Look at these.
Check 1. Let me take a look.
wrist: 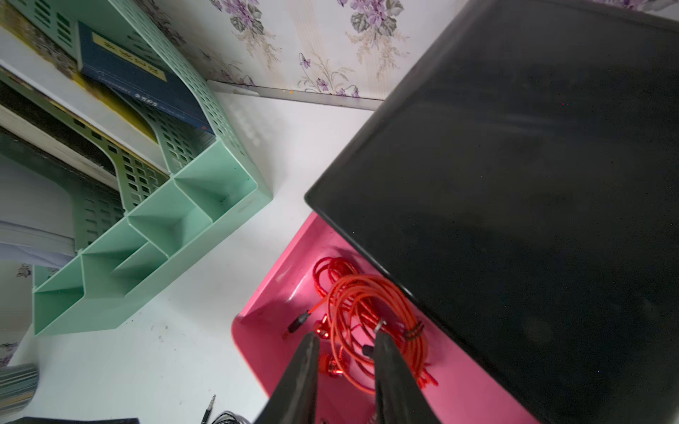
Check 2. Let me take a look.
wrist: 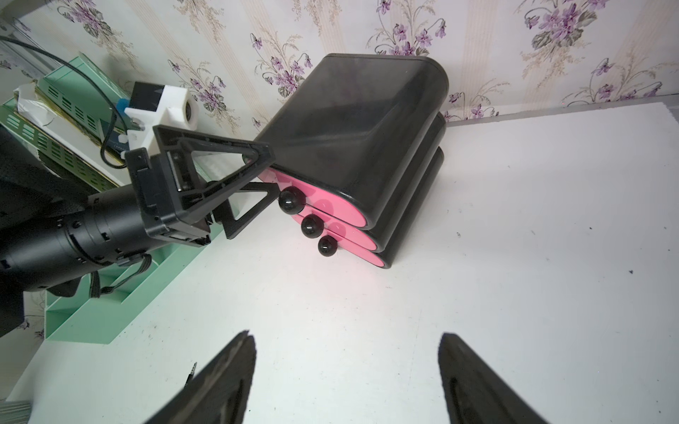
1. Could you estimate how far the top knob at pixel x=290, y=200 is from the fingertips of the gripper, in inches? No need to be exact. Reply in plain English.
The Euclidean distance from the gripper fingertips to the top knob at pixel x=290, y=200 is 7 inches.
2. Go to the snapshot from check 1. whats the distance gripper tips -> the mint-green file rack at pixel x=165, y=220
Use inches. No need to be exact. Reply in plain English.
The straight-line distance between the gripper tips and the mint-green file rack at pixel x=165, y=220 is 15 inches.
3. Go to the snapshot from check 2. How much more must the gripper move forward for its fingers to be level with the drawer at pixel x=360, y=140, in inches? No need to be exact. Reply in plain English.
Along the tool axis, the drawer at pixel x=360, y=140 sits beyond the tool tip by 7 inches.
